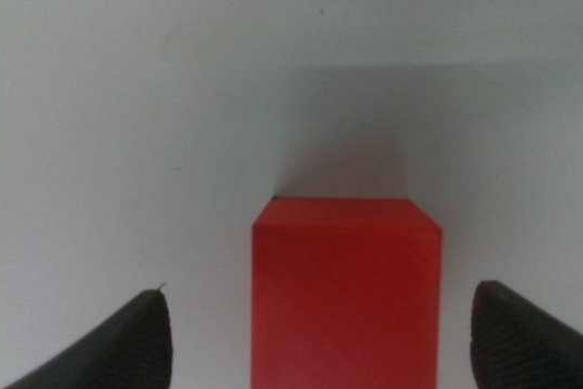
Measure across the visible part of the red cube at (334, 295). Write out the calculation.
Physical size ≈ 5.1 cm
Endpoints: (252, 295), (439, 295)
Size in the image = 439 - 252 = 187 px
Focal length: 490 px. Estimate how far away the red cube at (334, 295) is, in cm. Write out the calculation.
Depth = focal length × physical size / size in the image = 490 × 5.1 / 187 = 13.4 cm
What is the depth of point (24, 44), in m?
0.168
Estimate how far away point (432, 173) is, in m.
0.171
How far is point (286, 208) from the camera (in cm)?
15.5
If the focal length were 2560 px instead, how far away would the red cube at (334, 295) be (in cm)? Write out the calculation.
Depth = focal length × physical size / size in the image = 2560 × 5.1 / 187 = 69.8 cm
